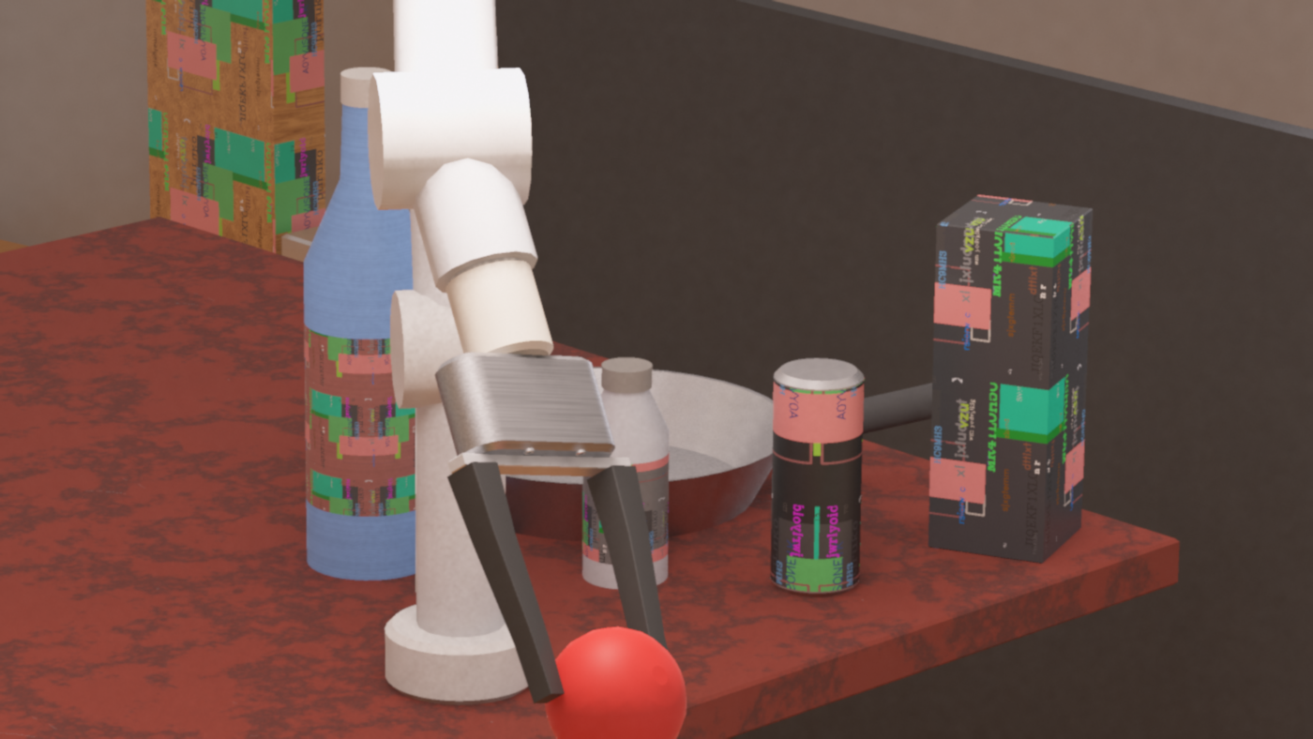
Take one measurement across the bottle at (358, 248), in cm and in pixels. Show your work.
Real size ~ 30.7 cm
Edges: (356, 67), (362, 580)
Size in the image = sqrt((362 - 356)**2 + (580 - 67)**2) = 513 px
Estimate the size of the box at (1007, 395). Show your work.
Real size ~ 21.6 cm
Edges: (1002, 557), (1015, 200)
Size in the image = sqrt((1015 - 1002)**2 + (557 - 200)**2) = 357 px
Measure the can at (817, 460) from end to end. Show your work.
Real size ~ 14.1 cm
Edges: (815, 597), (819, 358)
Size in the image = sqrt((819 - 815)**2 + (597 - 358)**2) = 239 px
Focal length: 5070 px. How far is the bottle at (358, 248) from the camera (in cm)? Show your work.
Distance = focal length * real size / size in the image = 5070 * 30.7 / 513 = 303.4 cm
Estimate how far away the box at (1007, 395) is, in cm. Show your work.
Distance = focal length * real size / size in the image = 5070 * 21.6 / 357 = 306.8 cm
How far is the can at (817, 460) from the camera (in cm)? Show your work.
Distance = focal length * real size / size in the image = 5070 * 14.1 / 239 = 299.1 cm
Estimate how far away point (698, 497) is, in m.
3.082
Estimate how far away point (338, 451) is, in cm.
299.7
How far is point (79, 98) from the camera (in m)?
6.952
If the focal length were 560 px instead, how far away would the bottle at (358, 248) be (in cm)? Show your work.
Distance = focal length * real size / size in the image = 560 * 30.7 / 513 = 33.5 cm
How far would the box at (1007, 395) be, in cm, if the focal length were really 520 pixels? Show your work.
Distance = focal length * real size / size in the image = 520 * 21.6 / 357 = 31.5 cm
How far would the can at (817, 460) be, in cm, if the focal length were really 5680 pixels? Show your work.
Distance = focal length * real size / size in the image = 5680 * 14.1 / 239 = 335.1 cm
